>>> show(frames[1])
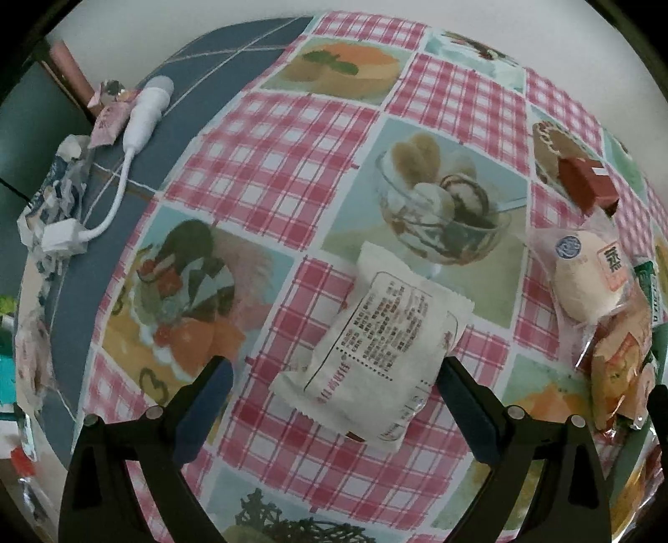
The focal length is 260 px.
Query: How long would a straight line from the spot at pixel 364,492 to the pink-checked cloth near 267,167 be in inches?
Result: 8
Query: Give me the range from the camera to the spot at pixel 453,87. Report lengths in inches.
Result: 6
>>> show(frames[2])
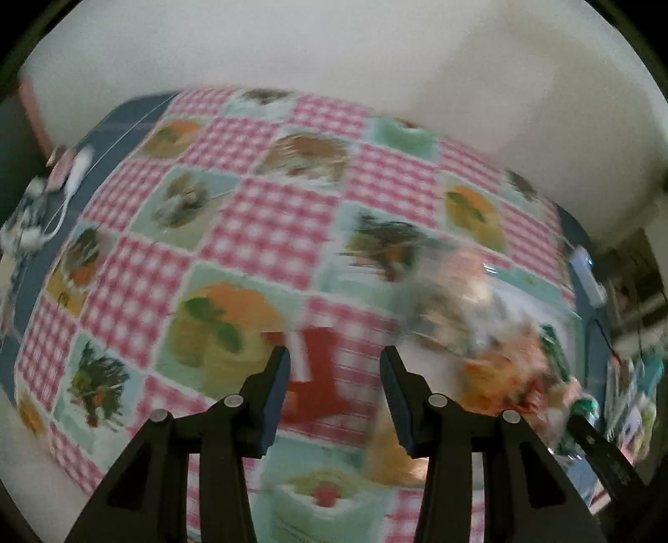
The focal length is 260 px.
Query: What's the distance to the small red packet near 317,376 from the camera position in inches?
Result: 8
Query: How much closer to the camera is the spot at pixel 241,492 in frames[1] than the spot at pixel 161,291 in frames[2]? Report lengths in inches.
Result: 4
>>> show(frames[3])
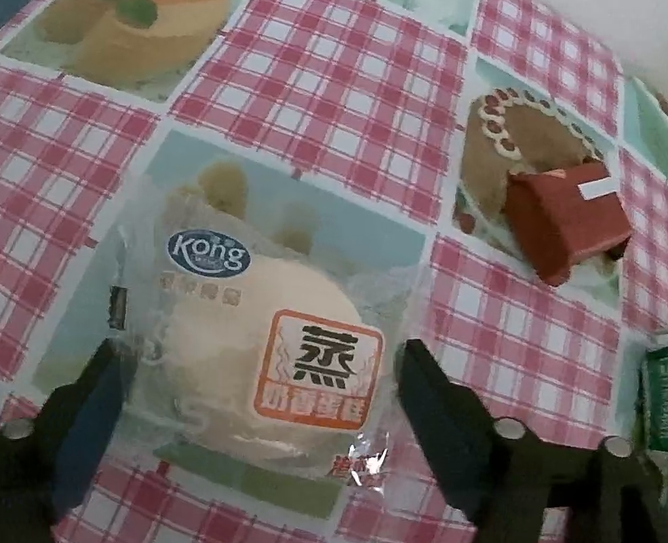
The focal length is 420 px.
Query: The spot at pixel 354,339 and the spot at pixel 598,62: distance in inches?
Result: 11
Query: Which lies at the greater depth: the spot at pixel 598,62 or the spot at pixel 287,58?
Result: spot at pixel 598,62
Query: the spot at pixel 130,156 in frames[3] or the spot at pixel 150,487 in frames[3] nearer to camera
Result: spot at pixel 150,487 in frames[3]
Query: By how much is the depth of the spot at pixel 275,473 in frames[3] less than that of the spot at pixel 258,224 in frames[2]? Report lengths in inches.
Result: 5
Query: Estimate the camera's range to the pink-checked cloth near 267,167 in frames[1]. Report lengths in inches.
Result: 6
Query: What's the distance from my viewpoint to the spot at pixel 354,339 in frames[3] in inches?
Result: 4
